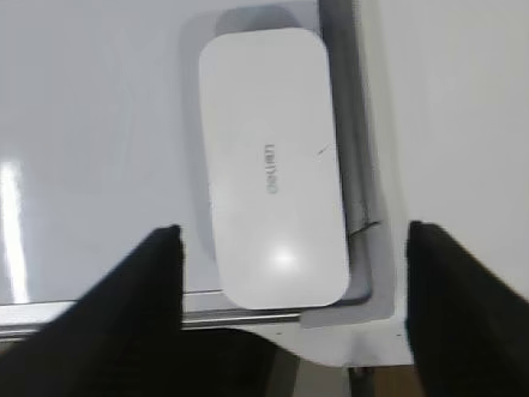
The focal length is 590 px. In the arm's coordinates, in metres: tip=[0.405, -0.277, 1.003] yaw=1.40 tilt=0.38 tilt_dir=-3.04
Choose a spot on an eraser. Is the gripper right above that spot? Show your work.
Eraser: at (270, 167)
Spot straight below the gripper: (319, 174)
Offset right in the image ≈ -0.023 m
Offset up in the image ≈ 0.003 m
Image right, in the arm's axes = (cos(yaw), sin(yaw)) = (cos(1.40), sin(1.40)) = (0.170, 0.985)
Image up, in the arm's axes = (-sin(yaw), cos(yaw)) = (-0.985, 0.170)
Move = offset right × image right + offset up × image up = -0.023 × (0.170, 0.985) + 0.003 × (-0.985, 0.170) = (-0.007, -0.022) m
New position = tip + move = (0.405, -0.277) + (-0.007, -0.022) = (0.398, -0.299) m
Distance to move = √((-0.007)² + (-0.022)²) = 0.023 m
Lined up (within 0.02 m)? 0.023 ≥ 0.02, so no
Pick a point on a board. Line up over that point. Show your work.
Board: at (510, 89)
Spot straight below the gripper: (319, 174)
Offset right in the image ≈ 0.096 m
Offset up in the image ≈ 0.040 m
Image right, in the arm's axes = (cos(yaw), sin(yaw)) = (cos(1.40), sin(1.40)) = (0.170, 0.985)
Image up, in the arm's axes = (-sin(yaw), cos(yaw)) = (-0.985, 0.170)
Move = offset right × image right + offset up × image up = 0.096 × (0.170, 0.985) + 0.040 × (-0.985, 0.170) = (-0.023, 0.101) m
New position = tip + move = (0.405, -0.277) + (-0.023, 0.101) = (0.382, -0.176) m
Distance to move = √((-0.023)² + 0.101²) = 0.104 m
Already lined up (within 0.02 m)? 0.104 ≥ 0.02, so no
